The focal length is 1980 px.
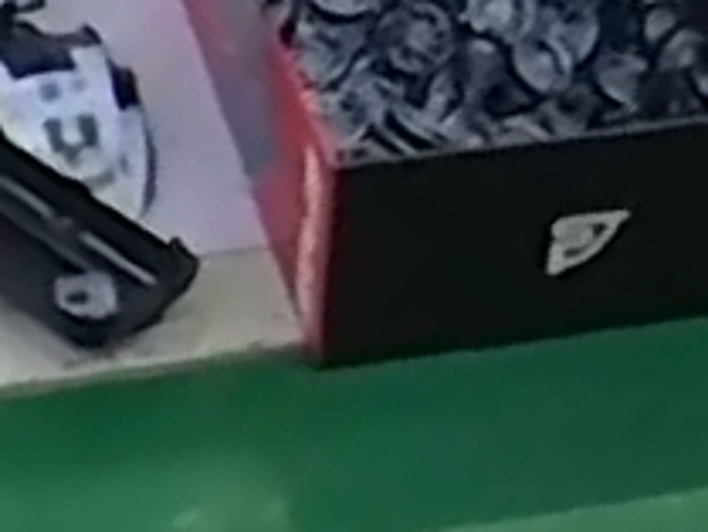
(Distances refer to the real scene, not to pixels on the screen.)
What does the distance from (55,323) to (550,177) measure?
172 millimetres

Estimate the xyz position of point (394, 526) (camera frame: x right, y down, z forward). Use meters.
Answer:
(0.013, 0.085, 0.650)

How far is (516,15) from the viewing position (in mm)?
759

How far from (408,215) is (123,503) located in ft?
0.42

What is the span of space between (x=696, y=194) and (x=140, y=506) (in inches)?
8.14

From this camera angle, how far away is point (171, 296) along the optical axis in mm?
675

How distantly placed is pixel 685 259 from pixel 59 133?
0.23 meters

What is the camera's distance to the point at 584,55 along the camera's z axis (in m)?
0.76

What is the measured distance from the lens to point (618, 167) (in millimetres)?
641

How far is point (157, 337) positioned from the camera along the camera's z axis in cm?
66.5

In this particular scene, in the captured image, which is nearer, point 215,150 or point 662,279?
point 662,279

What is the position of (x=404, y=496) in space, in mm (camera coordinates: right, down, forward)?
(17, 75, 654)

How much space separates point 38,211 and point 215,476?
12.4cm

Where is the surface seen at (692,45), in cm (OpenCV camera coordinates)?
(12.4, -8.1, 72.9)

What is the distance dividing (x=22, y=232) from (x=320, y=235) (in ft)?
0.38

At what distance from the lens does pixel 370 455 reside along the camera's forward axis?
65.5cm

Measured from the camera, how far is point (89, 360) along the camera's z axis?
655 mm

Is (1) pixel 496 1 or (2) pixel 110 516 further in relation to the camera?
(1) pixel 496 1

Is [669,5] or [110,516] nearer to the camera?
[110,516]

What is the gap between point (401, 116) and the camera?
26.31 inches

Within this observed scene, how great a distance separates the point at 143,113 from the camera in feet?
2.39
